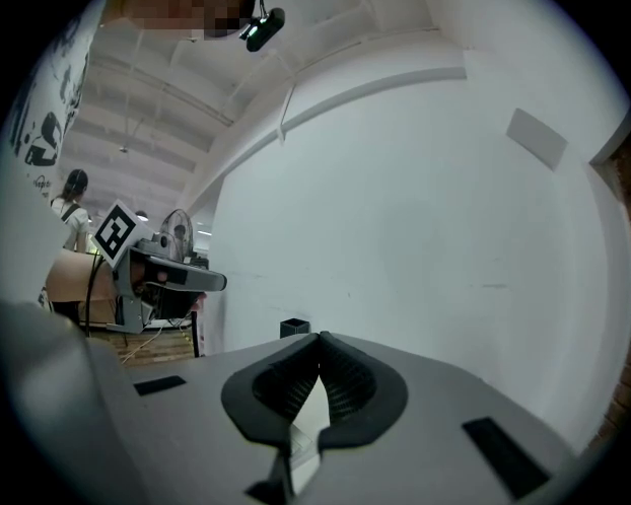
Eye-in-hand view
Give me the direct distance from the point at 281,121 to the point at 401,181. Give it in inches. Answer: 46.4 in
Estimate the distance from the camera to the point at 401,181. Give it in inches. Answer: 21.1 in
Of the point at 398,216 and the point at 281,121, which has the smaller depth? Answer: The point at 398,216
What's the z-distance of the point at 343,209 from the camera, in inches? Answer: 26.2 in
